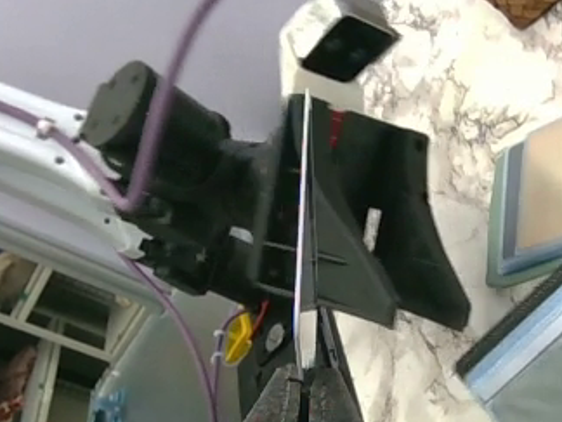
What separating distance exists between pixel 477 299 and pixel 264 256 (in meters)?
0.166

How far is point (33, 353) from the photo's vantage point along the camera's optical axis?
9.608 ft

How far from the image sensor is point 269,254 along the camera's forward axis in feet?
1.132

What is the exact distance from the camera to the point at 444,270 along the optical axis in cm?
35.6

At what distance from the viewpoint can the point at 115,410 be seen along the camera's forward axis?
99.7cm

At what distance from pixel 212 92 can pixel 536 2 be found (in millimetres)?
493

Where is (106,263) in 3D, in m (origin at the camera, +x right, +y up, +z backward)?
(-0.244, -0.075, -0.981)

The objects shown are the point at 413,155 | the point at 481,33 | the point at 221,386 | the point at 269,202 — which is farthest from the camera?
the point at 221,386

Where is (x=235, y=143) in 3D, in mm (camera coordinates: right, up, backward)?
(-28, 41, -432)

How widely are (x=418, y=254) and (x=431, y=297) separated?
2.5cm

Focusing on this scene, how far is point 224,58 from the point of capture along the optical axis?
889 millimetres

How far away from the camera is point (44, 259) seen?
0.975m

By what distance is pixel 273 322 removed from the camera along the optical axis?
67.2cm

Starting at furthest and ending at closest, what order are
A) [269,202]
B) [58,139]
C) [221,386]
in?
[221,386], [58,139], [269,202]

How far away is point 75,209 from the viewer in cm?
60.1

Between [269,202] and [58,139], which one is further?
[58,139]

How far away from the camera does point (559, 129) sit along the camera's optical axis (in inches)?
16.33

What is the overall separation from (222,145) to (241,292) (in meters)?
0.293

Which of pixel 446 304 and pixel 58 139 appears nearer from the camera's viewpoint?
pixel 446 304

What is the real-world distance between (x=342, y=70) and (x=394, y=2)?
0.440 m

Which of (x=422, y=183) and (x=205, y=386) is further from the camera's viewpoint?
(x=205, y=386)

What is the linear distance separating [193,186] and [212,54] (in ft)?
1.633

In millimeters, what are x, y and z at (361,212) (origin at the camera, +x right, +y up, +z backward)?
(47, -1, -392)
